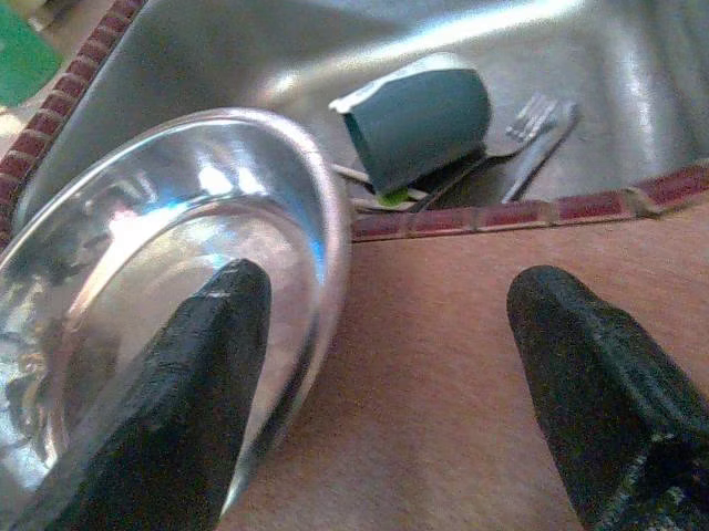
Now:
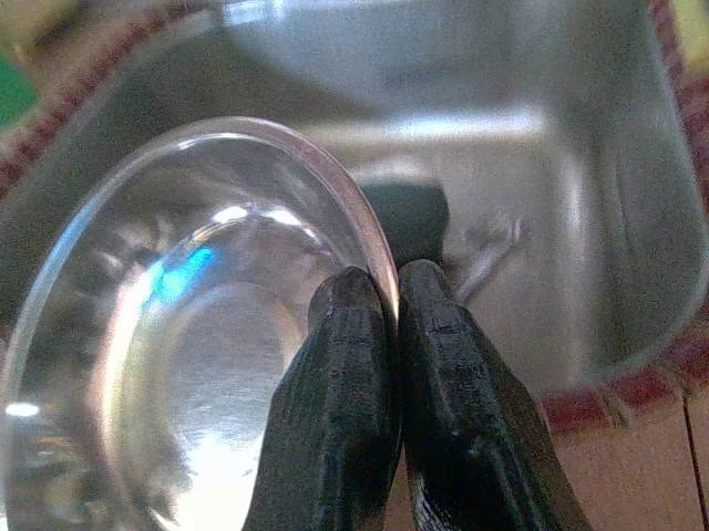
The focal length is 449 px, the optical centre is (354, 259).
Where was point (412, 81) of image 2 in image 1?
out of view
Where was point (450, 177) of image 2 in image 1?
[488, 77]
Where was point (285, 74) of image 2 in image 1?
[303, 1]
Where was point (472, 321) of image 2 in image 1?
on the gripper
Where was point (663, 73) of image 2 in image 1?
out of view
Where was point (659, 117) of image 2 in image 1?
out of view
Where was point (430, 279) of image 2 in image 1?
on the gripper
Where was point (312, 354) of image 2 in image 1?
on the gripper
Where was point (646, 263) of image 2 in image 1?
out of view
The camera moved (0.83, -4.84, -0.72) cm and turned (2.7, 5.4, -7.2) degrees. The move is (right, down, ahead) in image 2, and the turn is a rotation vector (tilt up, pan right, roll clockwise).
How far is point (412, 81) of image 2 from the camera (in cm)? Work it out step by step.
Match in image 1: out of view, so can't triangulate
Depth ≈ 39.2 cm
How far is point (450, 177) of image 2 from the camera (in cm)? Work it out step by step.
Match in image 1: (488, 77)
Lens distortion: small
Without the rotation = (488, 77) rotated by (-2.7, -5.4, 7.2) degrees = (461, 120)
Shift in y = 120 - 177 = -57 px
Pixels from centre = 120 - 259 = -139 px
Depth = (focal length * move down - pixels from centre * move ahead) / shift = (449 * (-4.84) - (-139) * (-0.72)) / (-57) = (-2173.16 - 100.08) / (-57) = -2273.24 / (-57) = 39.9 cm
